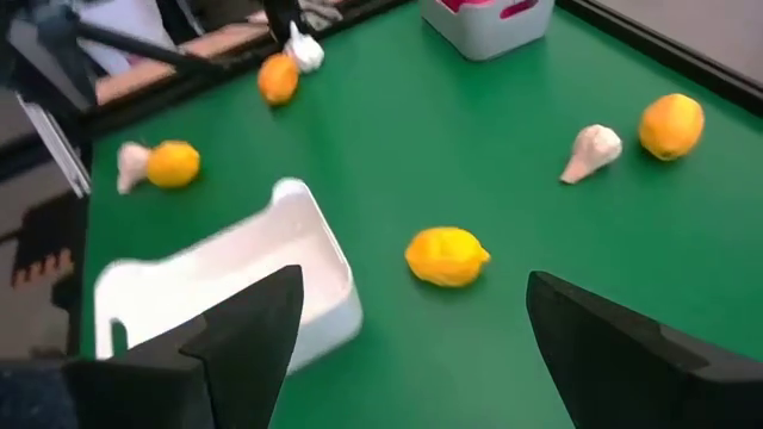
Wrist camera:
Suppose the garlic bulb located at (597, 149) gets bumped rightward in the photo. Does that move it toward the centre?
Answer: no
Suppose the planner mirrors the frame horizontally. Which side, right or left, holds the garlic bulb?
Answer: left
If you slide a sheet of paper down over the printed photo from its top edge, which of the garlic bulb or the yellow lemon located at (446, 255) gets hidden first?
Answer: the garlic bulb
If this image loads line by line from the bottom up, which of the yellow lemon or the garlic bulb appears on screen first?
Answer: the yellow lemon
